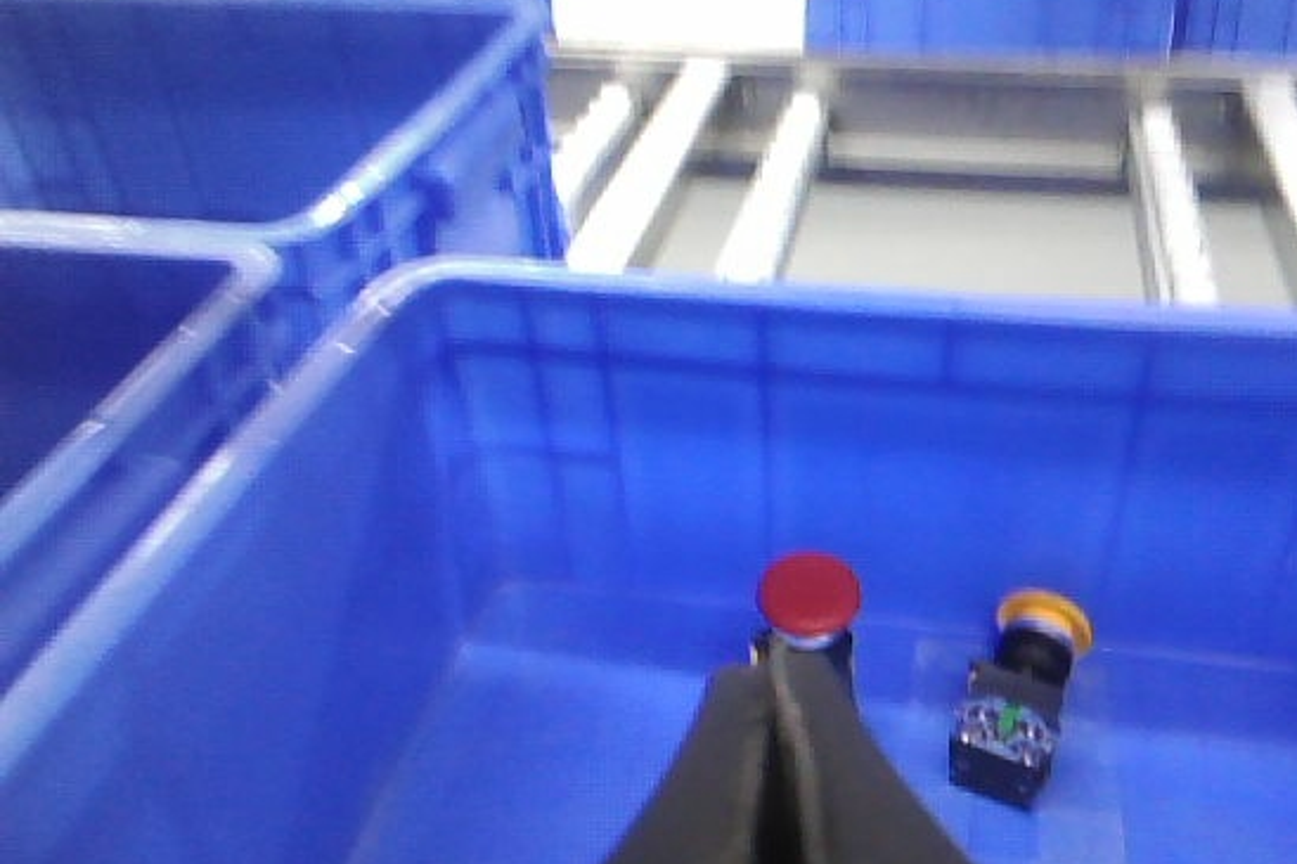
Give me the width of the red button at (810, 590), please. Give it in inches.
Just about 1.4 in.

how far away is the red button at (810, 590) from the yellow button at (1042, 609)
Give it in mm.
Just about 98 mm.

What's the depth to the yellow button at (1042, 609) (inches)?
I'd estimate 17.3 in.

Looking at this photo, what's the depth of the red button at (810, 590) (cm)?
It's about 40.0 cm away.

